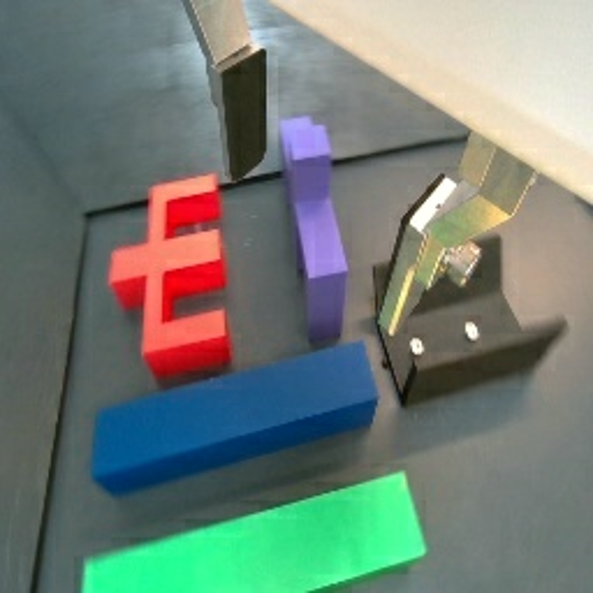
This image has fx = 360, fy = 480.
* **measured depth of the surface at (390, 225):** 382 millimeters.
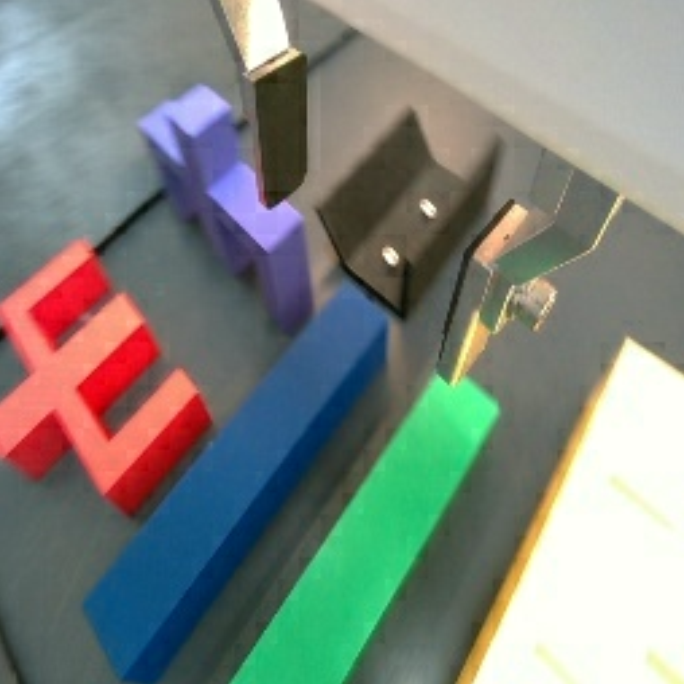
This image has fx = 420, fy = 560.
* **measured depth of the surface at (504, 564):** 236 millimeters.
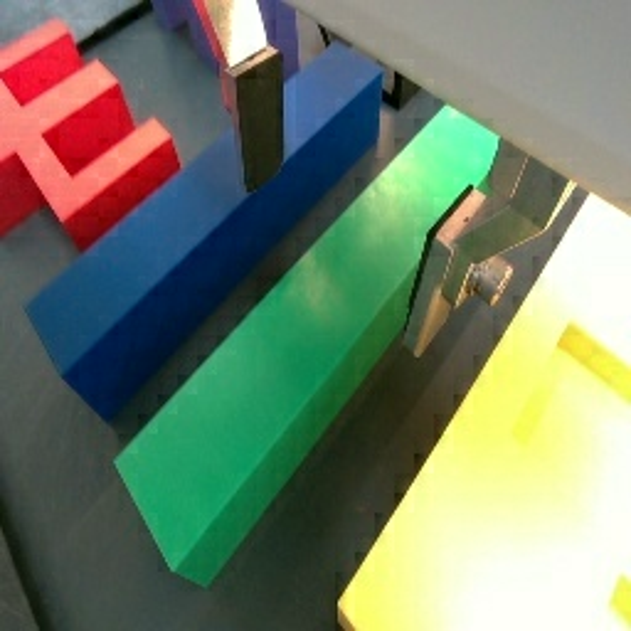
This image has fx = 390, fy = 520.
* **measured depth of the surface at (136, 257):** 171 millimeters.
